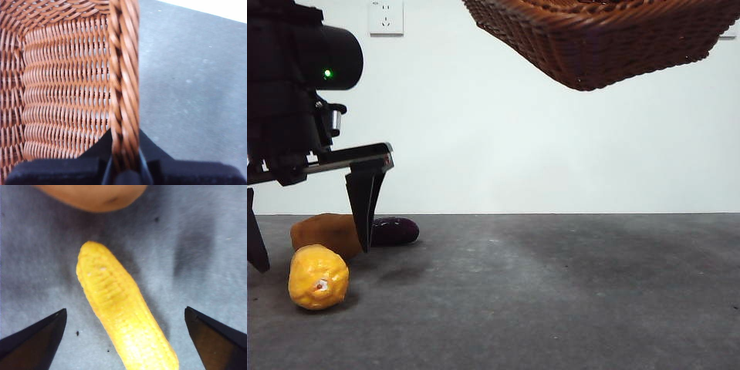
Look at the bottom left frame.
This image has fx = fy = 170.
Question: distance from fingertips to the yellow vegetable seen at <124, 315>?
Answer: 0.9cm.

